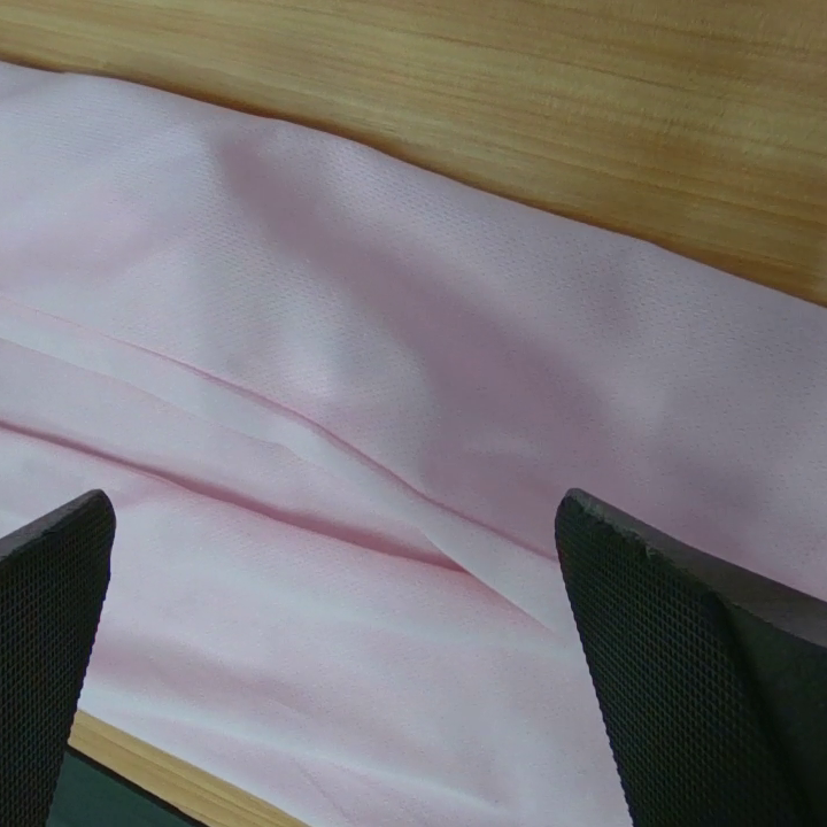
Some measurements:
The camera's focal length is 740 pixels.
Where's the pink cloth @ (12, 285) relative to the claw, left or right? Tell me briefly.
Hmm, left.
How far forward, along the gripper's axis, is the pink cloth from the tips of the jaws? Tell me briefly.
Approximately 4.5 inches.
